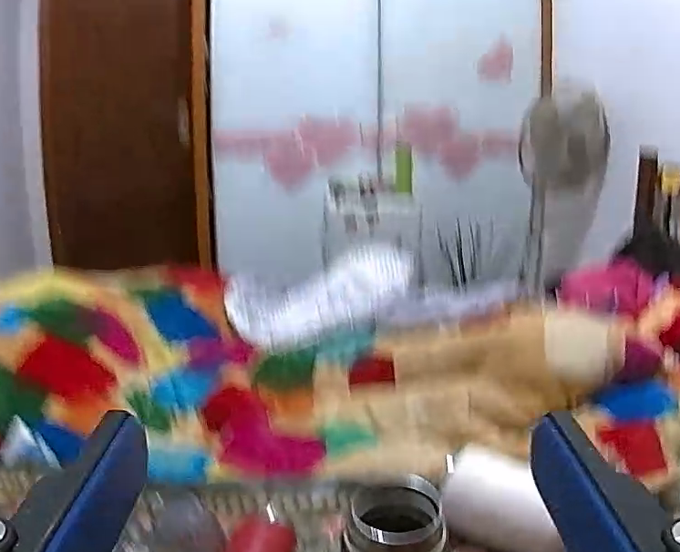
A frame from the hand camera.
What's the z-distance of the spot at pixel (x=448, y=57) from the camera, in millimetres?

2269 millimetres

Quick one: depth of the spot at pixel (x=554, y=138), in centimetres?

188.8 centimetres

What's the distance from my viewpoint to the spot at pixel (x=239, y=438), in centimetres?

78.7 centimetres

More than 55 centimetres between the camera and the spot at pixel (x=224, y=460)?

Yes

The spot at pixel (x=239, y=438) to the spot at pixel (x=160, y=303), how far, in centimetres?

50.5 centimetres

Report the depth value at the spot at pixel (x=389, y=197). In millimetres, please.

2141 millimetres

